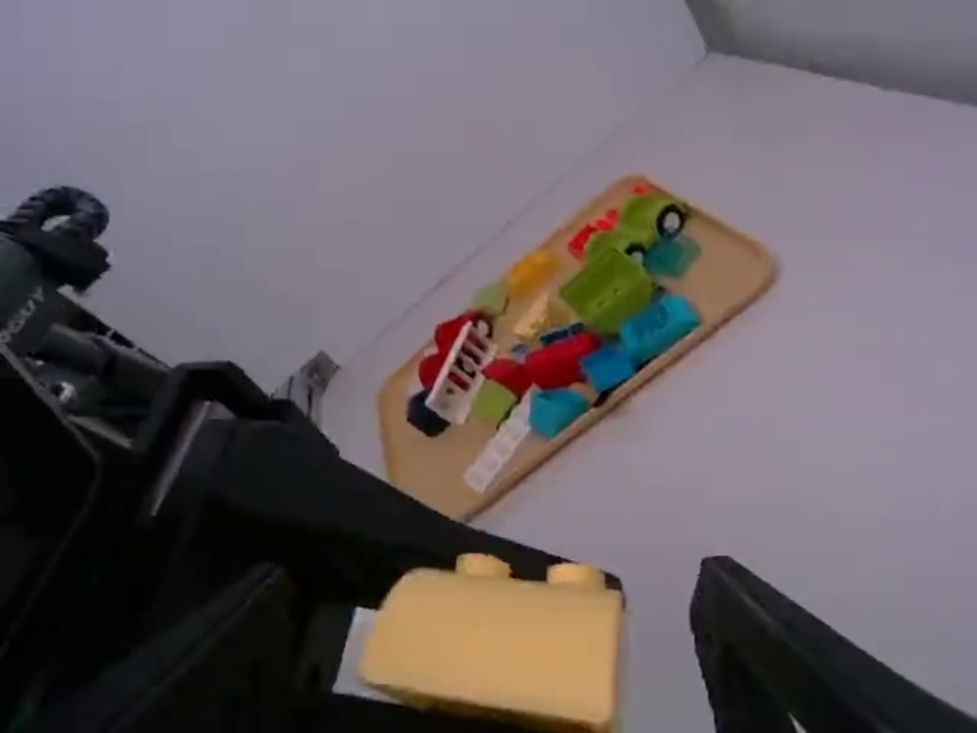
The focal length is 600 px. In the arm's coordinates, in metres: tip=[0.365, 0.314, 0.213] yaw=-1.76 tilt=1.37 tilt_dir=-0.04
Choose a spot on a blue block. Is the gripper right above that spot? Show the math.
Blue block: at (660, 327)
Where the gripper would land: (494, 593)
Error right in the picture ≈ -0.005 m, after correcting for the viewing angle (in raw pixels, the point is right of the landing spot)
Error up in the picture ≈ 0.315 m
Picture right, in the arm's axes = (cos(yaw), sin(yaw)) = (cos(-1.76), sin(-1.76)) = (-0.188, -0.982)
Picture up, in the arm's axes = (-sin(yaw), cos(yaw)) = (0.982, -0.188)
Move = error right × picture right + error up × picture up = -0.005 × (-0.188, -0.982) + 0.315 × (0.982, -0.188) = (0.310, -0.054) m
Target = tip + move = (0.365, 0.314) + (0.310, -0.054) = (0.675, 0.260) m
Distance to move = √(0.310² + (-0.054)²) = 0.315 m
Lined up (within 0.02 m)? 0.315 ≥ 0.02, so no
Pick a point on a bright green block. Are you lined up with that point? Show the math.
Bright green block: at (493, 403)
Where the gripper would land: (494, 593)
Error right in the picture ≈ -0.161 m
Error up in the picture ≈ 0.333 m
Picture right, in the arm's axes = (cos(yaw), sin(yaw)) = (cos(-1.76), sin(-1.76)) = (-0.188, -0.982)
Picture up, in the arm's axes = (-sin(yaw), cos(yaw)) = (0.982, -0.188)
Move = error right × picture right + error up × picture up = -0.161 × (-0.188, -0.982) + 0.333 × (0.982, -0.188) = (0.357, 0.095) m
Target = tip + move = (0.365, 0.314) + (0.357, 0.095) = (0.722, 0.409) m
Distance to move = √(0.357² + 0.095²) = 0.369 m
Lined up (within 0.02 m)? 0.369 ≥ 0.02, so no
